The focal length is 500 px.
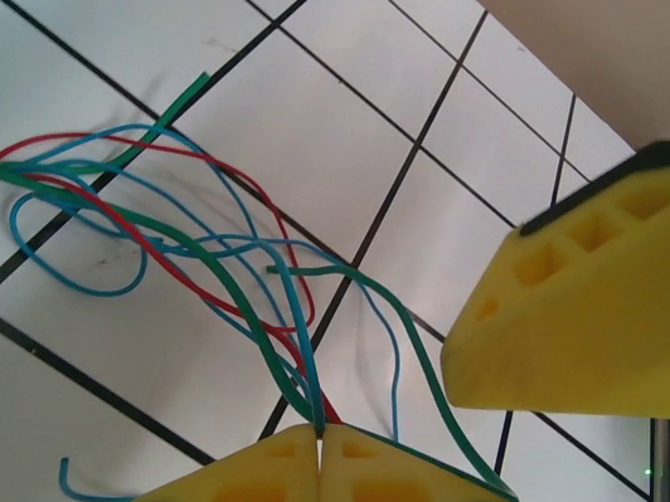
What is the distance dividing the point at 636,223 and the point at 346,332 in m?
0.129

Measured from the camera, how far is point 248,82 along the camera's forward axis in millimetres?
237

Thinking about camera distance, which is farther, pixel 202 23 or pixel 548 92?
pixel 548 92

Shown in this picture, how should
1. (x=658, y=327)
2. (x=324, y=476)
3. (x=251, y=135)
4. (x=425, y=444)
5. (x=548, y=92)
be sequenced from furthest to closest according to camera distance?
(x=548, y=92)
(x=251, y=135)
(x=425, y=444)
(x=658, y=327)
(x=324, y=476)

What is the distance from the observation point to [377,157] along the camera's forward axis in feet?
0.856

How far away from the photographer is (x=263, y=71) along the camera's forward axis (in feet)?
0.805

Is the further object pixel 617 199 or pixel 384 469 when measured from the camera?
pixel 617 199

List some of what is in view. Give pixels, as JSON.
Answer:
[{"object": "cables", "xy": [305, 386]}]

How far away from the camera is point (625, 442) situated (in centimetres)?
26.5

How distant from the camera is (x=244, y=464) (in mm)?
74

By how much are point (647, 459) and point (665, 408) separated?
21.3cm

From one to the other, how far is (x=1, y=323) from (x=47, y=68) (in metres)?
0.102

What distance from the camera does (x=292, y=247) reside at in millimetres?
209

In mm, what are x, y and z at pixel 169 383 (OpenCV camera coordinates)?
(-55, 44, 160)

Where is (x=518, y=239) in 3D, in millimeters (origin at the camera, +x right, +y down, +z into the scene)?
(40, -2, 111)

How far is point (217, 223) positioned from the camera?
195 mm

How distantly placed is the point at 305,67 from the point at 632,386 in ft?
0.713

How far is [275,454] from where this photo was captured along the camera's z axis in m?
0.078
